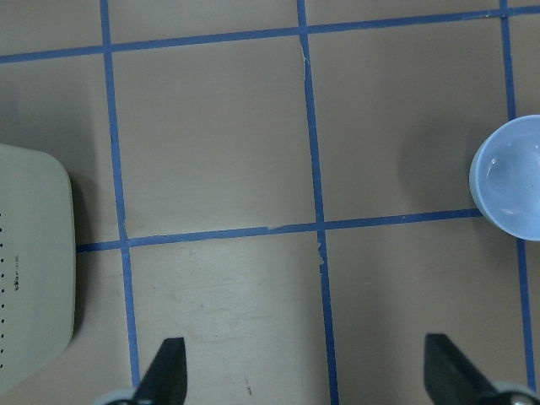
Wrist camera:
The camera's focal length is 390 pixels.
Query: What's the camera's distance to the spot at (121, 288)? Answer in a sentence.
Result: The spot at (121, 288) has a depth from the camera of 48.0 centimeters.
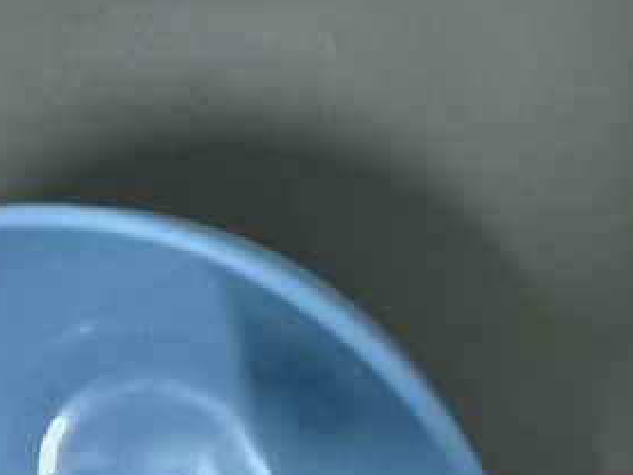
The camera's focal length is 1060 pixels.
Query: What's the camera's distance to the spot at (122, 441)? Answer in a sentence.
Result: The spot at (122, 441) has a depth from the camera of 19.7 centimeters.
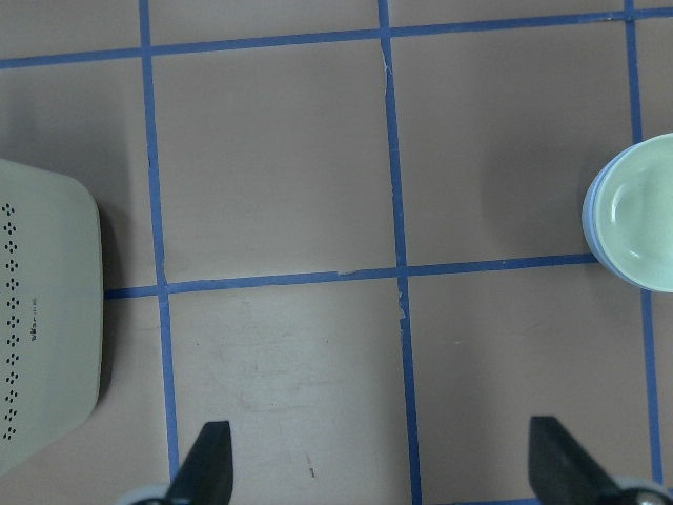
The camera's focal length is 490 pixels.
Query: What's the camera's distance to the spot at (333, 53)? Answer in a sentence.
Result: The spot at (333, 53) has a depth from the camera of 48.7 centimeters.
